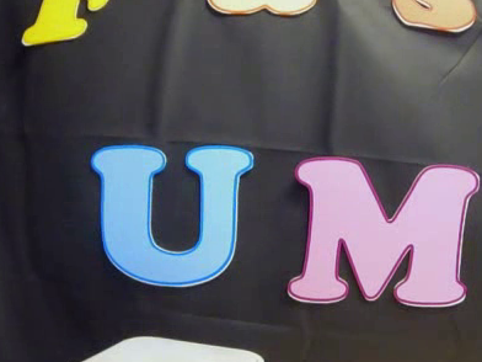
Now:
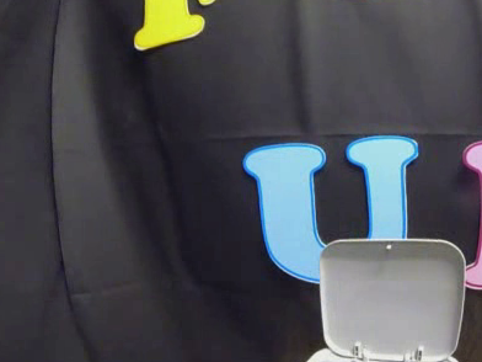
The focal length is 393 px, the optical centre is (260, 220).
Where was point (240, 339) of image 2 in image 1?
[73, 337]
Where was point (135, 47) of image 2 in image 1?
[22, 42]
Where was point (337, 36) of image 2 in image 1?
[199, 50]
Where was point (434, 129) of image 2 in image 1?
[272, 144]
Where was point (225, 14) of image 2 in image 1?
[107, 21]
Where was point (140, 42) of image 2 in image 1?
[27, 38]
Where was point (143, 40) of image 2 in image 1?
[30, 36]
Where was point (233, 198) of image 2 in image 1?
[78, 193]
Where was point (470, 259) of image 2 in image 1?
[296, 271]
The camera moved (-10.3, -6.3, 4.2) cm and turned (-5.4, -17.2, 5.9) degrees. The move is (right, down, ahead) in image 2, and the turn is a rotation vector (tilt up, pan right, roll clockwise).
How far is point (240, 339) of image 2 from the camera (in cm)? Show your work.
Match in image 1: (73, 337)
Lens distortion: too large to triangulate
Estimated depth ~ 93.5 cm
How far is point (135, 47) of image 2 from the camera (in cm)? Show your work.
Match in image 1: (22, 42)
Lens distortion: too large to triangulate
Estimated depth ~ 81.2 cm
